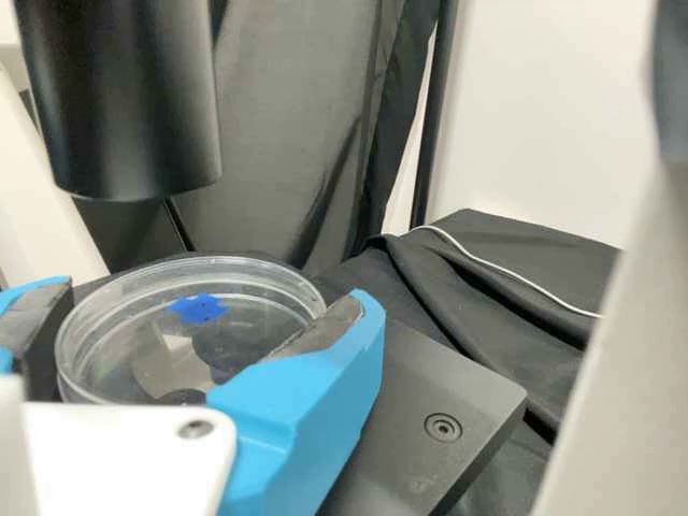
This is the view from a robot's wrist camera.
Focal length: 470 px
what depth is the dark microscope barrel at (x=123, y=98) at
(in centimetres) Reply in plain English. From the viewpoint of this photo, the dark microscope barrel at (x=123, y=98) is 10.4 centimetres away.
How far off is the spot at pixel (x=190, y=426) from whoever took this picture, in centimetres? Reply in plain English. In this image, the depth of the spot at pixel (x=190, y=426) is roughly 6.7 centimetres.
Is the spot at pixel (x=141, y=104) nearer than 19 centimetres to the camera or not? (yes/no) yes
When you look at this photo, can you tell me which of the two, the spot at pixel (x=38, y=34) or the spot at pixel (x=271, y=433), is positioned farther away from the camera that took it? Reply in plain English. Given the spot at pixel (x=38, y=34) and the spot at pixel (x=271, y=433), the farther one from the lens is the spot at pixel (x=38, y=34).
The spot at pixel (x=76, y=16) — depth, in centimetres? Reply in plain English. The distance between the lens and the spot at pixel (x=76, y=16) is 9.5 centimetres.
